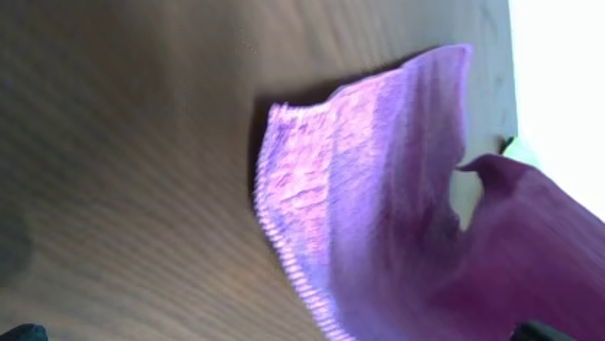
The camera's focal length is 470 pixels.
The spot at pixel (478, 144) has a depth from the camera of 21.6 inches.
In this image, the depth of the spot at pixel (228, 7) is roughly 6.3 inches.
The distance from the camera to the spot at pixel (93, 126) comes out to 4.8 inches.
